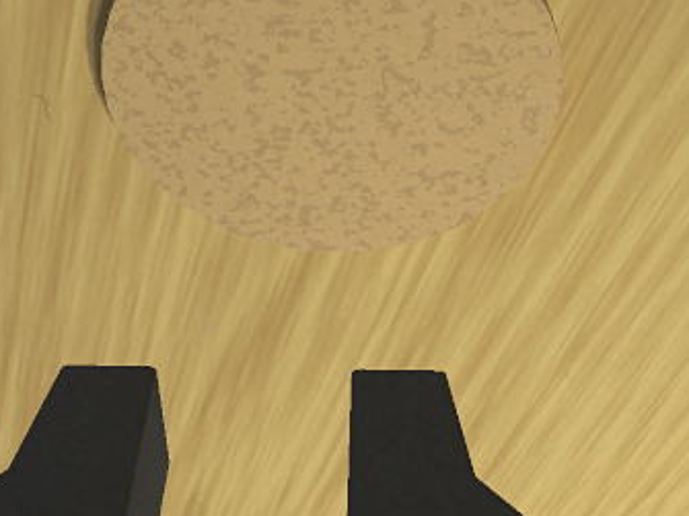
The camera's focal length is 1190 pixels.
Of the spot at 237,502 and the coaster near 332,64, the one farther from the camera is the spot at 237,502.
The spot at 488,216 is at a depth of 25 cm.
The spot at 194,146 lies at roughly 23 cm from the camera.
The spot at 212,418 appears at a camera distance of 30 cm.
Straight-line distance, the spot at 504,3 to the spot at 212,418: 14 cm.
The distance separating the coaster near 332,64 and the spot at 194,146 is roughly 3 cm.
The camera depth at the spot at 504,3 is 21 cm.
